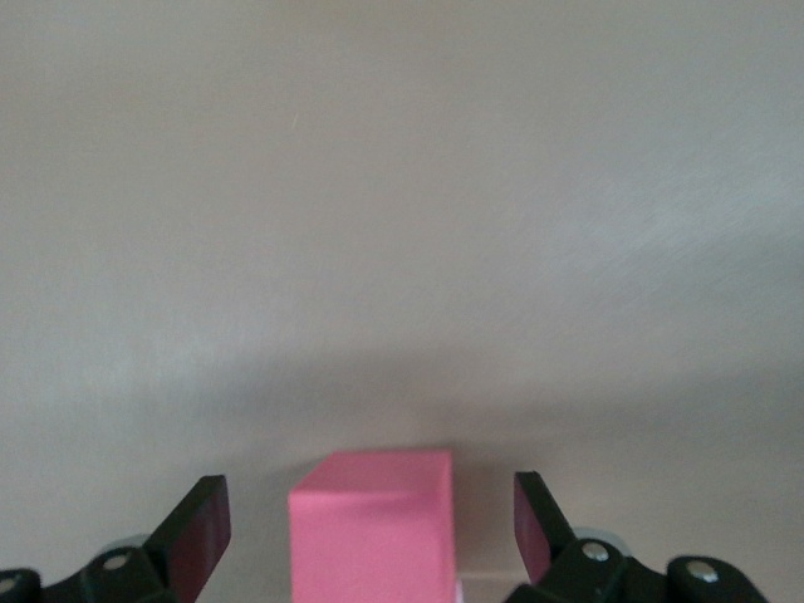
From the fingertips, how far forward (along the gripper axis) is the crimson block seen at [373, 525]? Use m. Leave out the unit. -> 0.010
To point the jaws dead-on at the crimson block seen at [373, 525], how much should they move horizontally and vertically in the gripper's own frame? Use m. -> 0.001 to the left, 0.022 down
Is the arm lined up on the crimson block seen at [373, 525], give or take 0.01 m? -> No
